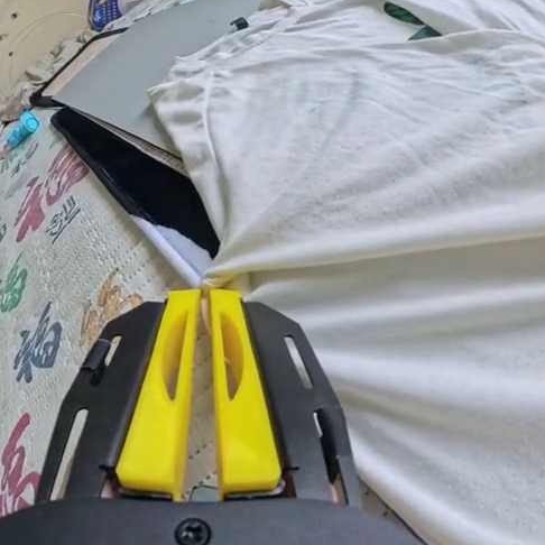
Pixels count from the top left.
Question: Hey, which is nearer the camera, the point at (72, 288) or the point at (343, 307)?
Answer: point at (343, 307)

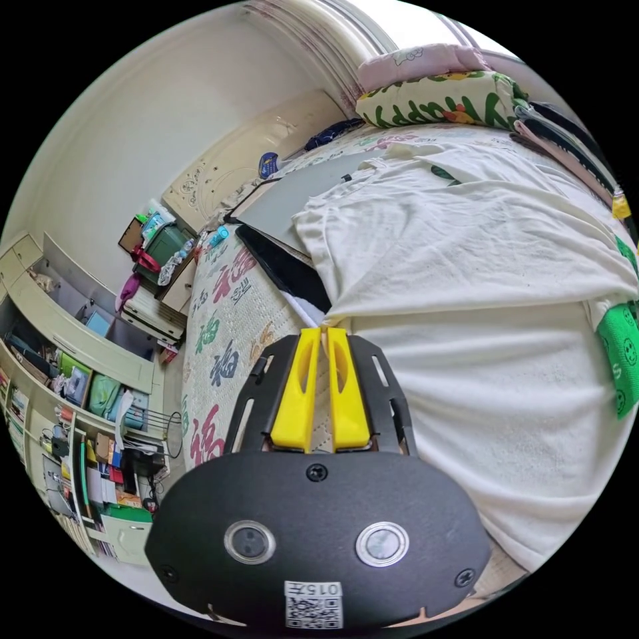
Question: Hey, which is nearer the camera, the point at (223, 396) or the point at (357, 304)?
Answer: point at (357, 304)

